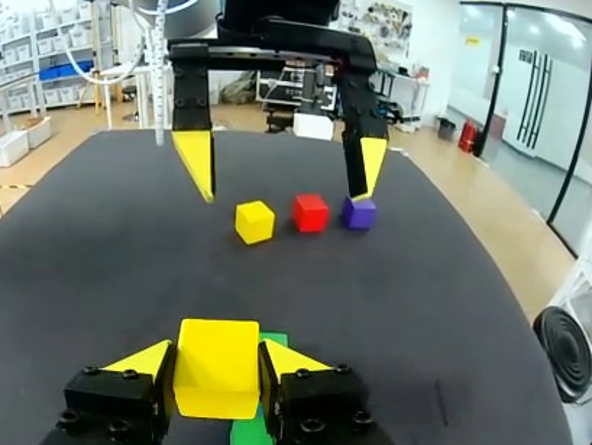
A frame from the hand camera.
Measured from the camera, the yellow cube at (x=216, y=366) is 0.10 m away.
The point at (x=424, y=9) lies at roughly 3.56 m from the camera.
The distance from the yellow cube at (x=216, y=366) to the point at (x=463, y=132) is 4.86 m.
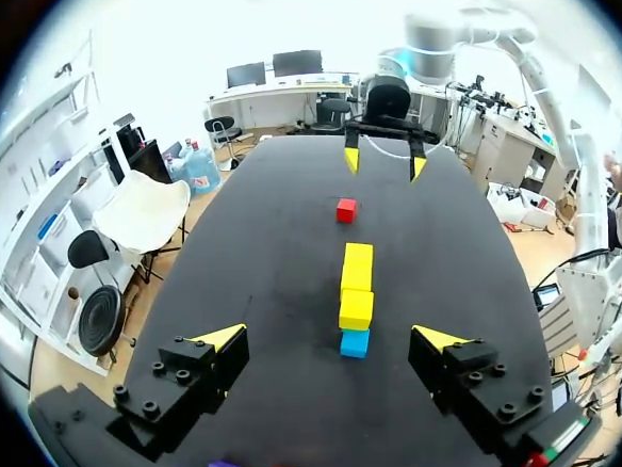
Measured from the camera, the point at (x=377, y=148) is 0.64 m away.
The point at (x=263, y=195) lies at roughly 0.50 m from the camera.
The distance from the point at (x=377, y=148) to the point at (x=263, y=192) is 0.38 m.
